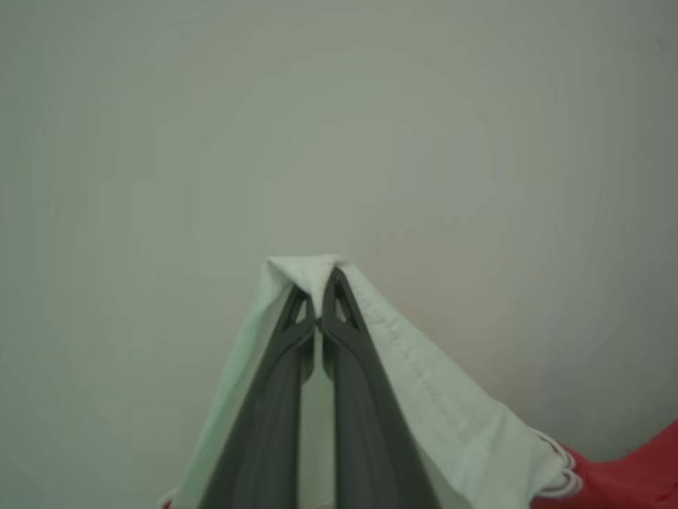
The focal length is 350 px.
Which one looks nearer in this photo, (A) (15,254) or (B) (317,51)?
(A) (15,254)

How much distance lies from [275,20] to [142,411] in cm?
37.7

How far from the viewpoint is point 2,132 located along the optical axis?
0.793 ft

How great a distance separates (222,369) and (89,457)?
5.73 inches

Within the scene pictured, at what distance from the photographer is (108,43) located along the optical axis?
0.264 metres

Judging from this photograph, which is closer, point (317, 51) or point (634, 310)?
point (317, 51)

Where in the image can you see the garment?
[427,396]

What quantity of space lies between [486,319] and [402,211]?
0.557 feet

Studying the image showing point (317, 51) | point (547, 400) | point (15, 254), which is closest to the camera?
point (15, 254)

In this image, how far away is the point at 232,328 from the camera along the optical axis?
315mm

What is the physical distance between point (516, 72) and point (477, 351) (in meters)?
0.319

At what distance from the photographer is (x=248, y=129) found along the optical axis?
0.304m

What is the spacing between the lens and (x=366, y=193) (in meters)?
0.346

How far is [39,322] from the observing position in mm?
261

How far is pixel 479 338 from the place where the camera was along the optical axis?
410 mm

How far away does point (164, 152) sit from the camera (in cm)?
28.2

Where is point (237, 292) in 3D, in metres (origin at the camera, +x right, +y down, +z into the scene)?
(-0.096, 0.036, 0.314)

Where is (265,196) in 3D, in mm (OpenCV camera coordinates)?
(-68, -53, 314)
